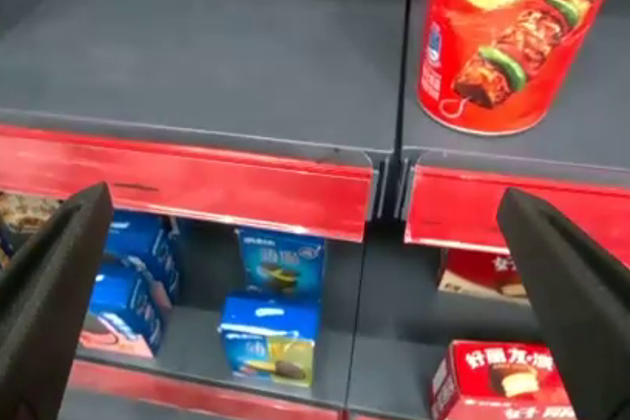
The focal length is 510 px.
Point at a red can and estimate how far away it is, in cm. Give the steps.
Position in the image: (507, 33)
Edges: (425, 24), (583, 39)
Size in the image = √((583 − 425)² + (39 − 24)²) = 159 px
Physical size ≈ 6.5 cm
Distance from the camera = focal length × physical size ÷ size in the image = 510 × 6.5 ÷ 159 = 20.8 cm
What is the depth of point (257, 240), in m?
0.494
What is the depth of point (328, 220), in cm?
25.8
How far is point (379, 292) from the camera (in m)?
0.612
